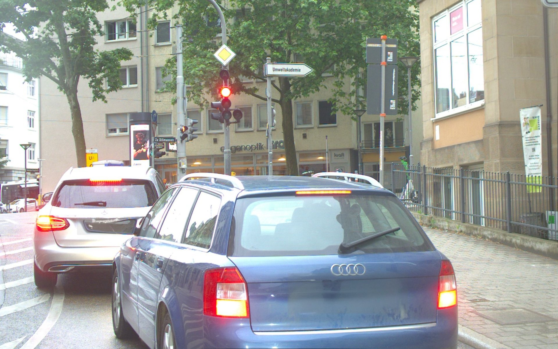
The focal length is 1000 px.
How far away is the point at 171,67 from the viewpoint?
51.6 meters

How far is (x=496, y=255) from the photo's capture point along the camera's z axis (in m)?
14.9

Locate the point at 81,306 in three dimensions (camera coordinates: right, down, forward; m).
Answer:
(-2.15, 1.47, 10.94)

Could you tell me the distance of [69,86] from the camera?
53.4 m

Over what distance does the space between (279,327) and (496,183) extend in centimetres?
1359

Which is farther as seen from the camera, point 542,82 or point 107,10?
point 107,10

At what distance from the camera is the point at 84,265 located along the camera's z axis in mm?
11291

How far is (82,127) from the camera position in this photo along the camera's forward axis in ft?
174

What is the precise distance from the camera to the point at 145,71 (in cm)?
7060

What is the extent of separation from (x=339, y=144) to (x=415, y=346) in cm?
5209

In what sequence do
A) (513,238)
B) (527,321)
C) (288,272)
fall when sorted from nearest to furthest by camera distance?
1. (288,272)
2. (527,321)
3. (513,238)

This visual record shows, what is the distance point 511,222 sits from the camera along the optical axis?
16107 millimetres

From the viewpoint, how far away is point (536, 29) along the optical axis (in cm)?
1803

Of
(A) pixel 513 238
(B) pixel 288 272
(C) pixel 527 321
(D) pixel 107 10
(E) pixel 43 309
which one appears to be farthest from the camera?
(D) pixel 107 10

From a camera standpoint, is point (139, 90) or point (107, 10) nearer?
point (107, 10)

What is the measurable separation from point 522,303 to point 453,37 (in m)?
11.7

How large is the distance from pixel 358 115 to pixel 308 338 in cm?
5202

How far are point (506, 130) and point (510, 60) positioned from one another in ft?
4.15

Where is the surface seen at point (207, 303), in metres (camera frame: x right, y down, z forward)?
(-0.38, 0.71, 5.41)

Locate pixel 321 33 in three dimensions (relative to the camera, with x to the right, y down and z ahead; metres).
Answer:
(2.23, -6.83, 49.74)

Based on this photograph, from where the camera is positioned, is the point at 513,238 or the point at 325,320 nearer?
the point at 325,320

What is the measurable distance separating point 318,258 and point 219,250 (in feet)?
2.04

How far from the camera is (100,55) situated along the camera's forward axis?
182ft
